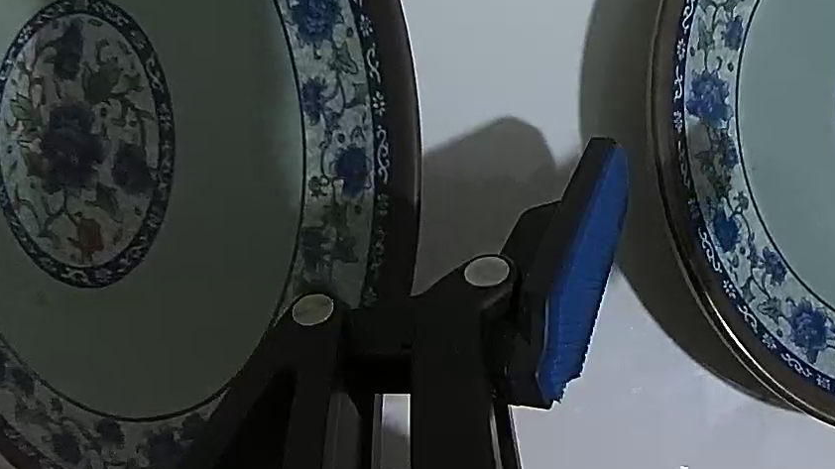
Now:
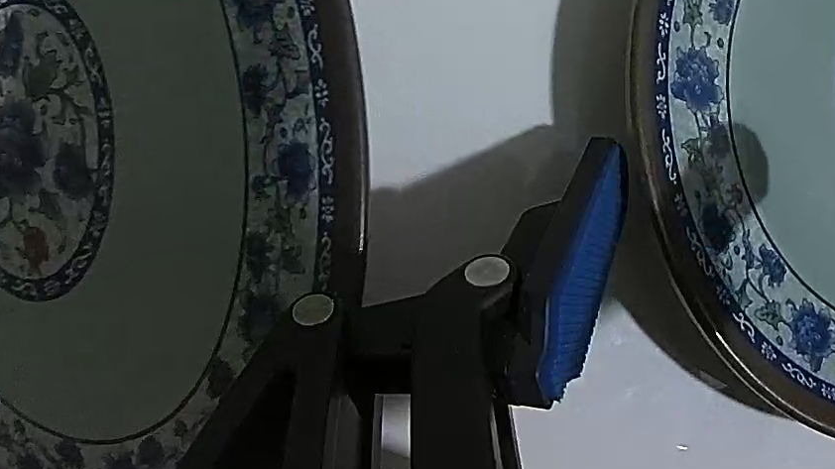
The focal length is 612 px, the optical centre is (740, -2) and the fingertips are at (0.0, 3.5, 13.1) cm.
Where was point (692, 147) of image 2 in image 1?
[704, 158]
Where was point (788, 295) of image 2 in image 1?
[788, 294]
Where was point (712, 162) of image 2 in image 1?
[722, 172]
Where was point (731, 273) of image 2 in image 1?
[737, 270]
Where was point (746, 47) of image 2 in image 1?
[753, 70]
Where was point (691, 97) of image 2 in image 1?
[704, 114]
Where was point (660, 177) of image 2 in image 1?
[676, 185]
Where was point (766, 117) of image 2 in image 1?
[770, 133]
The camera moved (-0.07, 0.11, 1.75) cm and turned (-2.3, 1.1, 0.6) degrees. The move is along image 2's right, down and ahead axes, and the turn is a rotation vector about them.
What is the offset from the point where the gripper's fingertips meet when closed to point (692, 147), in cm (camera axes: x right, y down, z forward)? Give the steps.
In image 1: (704, 158)
Lens distortion: small
With the camera's turn undone = (704, 158) rotated by (2.3, -1.1, -0.6) degrees = (694, 133)
Shift in y = 133 − 147 = -14 px
Pixels from centre = 133 − (-2) = 135 px
Depth = (focal length × move down − pixels from centre × move ahead) ÷ shift = (612 × 0.11 − 135 × 1.75) ÷ (-14) = (67.32 − 236.25) ÷ (-14) = -168.93 ÷ (-14) = 12.1 cm
Right of the camera = (x − centre x) × depth ÷ focal length = (692 − 740) × 12.1 ÷ 612 = -0.9 cm
Down from the camera = (y − centre y) × depth ÷ focal length = (147 − (-2)) × 12.1 ÷ 612 = 2.9 cm
From the fingertips = (right, down, depth) − fingertips = (-0.9, 2.9, 12.1) − (0.0, 3.5, 13.1) = (-0.9, -0.6, -1.0) cm
Between the fingers? yes
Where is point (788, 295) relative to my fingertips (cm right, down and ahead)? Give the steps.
In image 1: (788, 294)
Lens distortion: significant, but it mostly cancels in the depth
With the camera's turn undone = (788, 294) rotated by (2.3, -1.1, -0.6) degrees = (778, 263)
Shift in y = 263 − 295 = -32 px
Pixels from centre = 263 − (-2) = 265 px
Depth = (focal length × move down − pixels from centre × move ahead) ÷ shift = (612 × 0.11 − 265 × 1.75) ÷ (-32) = (67.32 − 463.75) ÷ (-32) = -396.43 ÷ (-32) = 12.4 cm
Right of the camera ≈ 1.1 cm
Down from the camera ≈ 6.6 cm
From the fingertips = (right, down, depth) − fingertips = (1.1, 6.6, 12.4) − (0.0, 3.5, 13.1) = (1.1, 3.1, -0.7) cm
Between the fingers? no
